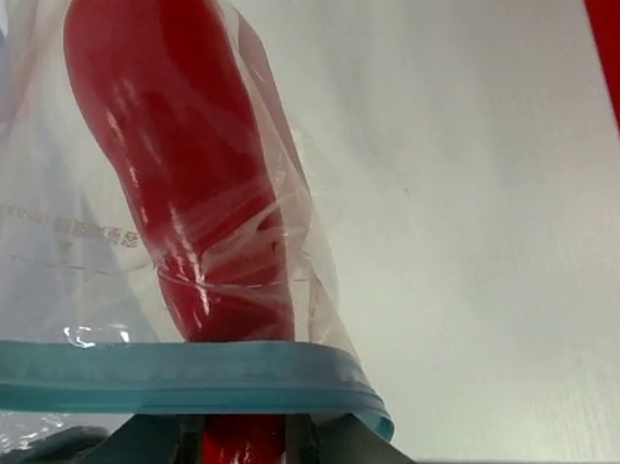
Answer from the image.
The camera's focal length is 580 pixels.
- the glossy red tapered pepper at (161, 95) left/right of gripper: Left
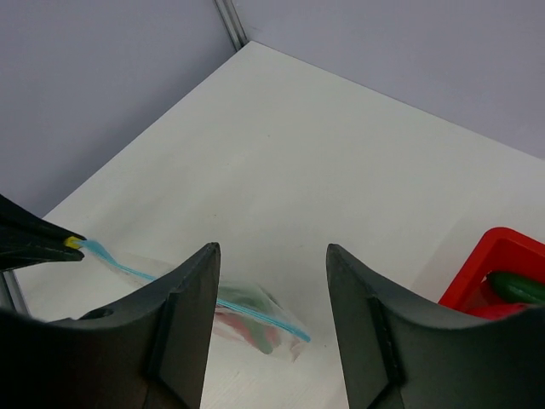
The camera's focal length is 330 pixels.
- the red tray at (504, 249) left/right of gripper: Right
